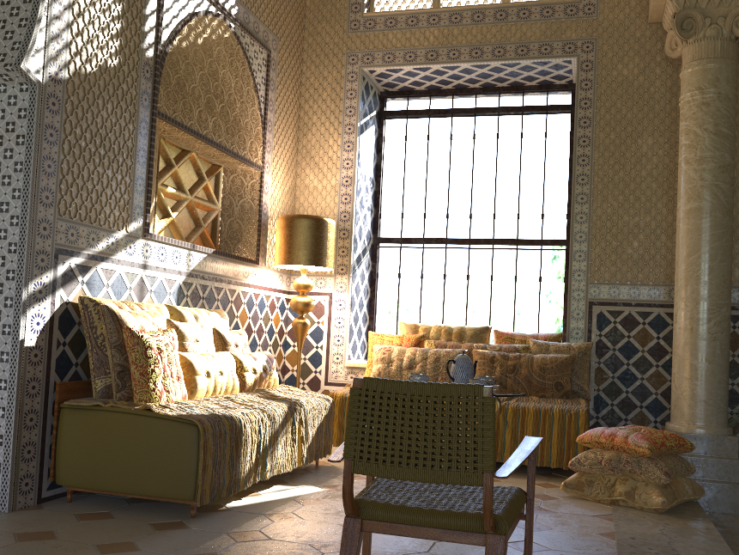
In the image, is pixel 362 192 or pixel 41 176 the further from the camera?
pixel 362 192

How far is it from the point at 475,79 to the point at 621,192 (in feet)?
8.69

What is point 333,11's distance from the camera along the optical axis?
34.4 ft

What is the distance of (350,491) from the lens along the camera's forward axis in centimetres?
324

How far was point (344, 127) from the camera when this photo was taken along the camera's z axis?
1030cm

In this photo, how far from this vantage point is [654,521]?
6077 mm

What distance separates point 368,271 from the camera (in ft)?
35.7

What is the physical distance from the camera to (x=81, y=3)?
611 cm

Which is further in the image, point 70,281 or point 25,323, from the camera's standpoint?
point 70,281

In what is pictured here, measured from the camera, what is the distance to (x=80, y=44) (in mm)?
6101

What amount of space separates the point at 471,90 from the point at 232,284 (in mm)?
4596

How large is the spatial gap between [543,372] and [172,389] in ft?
14.3

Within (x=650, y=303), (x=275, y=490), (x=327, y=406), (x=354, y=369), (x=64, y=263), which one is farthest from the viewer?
(x=354, y=369)

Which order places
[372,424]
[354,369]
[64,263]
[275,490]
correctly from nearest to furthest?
1. [372,424]
2. [64,263]
3. [275,490]
4. [354,369]

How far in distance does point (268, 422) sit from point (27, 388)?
1903mm

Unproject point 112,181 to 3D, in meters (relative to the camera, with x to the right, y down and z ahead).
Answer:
(-2.19, -0.81, 6.51)

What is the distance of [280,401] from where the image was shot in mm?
7065

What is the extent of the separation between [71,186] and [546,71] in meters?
6.48

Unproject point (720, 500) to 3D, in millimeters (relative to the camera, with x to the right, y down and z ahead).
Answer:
(3483, 2210, 7432)

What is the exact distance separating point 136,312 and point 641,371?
19.2ft

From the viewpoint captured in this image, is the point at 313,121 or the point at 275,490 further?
the point at 313,121

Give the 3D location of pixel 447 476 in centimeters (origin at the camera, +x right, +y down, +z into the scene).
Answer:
(32, 82, 311)

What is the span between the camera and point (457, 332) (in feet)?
30.7
